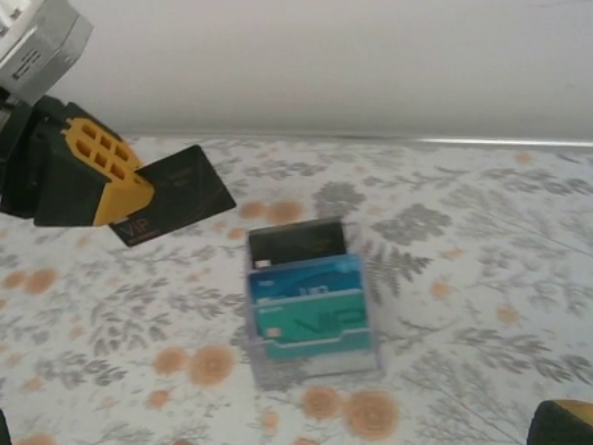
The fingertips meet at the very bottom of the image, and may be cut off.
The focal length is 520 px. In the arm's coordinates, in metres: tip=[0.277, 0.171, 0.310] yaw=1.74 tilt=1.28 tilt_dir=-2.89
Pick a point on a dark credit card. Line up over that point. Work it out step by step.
Dark credit card: at (174, 194)
Where the gripper would land: below the image
Error right in the image ≈ -0.087 m
Error up in the image ≈ 0.216 m
Image right, in the arm's axes = (cos(yaw), sin(yaw)) = (cos(1.74), sin(1.74)) = (-0.168, 0.986)
Image up, in the arm's axes = (-sin(yaw), cos(yaw)) = (-0.986, -0.168)
Move = error right * image right + error up * image up = -0.087 * (-0.168, 0.986) + 0.216 * (-0.986, -0.168) = (-0.198, -0.122) m
New position = tip + move = (0.277, 0.171) + (-0.198, -0.122) = (0.079, 0.049) m
Length of the move = sqrt((-0.198)^2 + (-0.122)^2) = 0.233 m
Already lined up (within 0.02 m)? 0.233 >= 0.02, so no
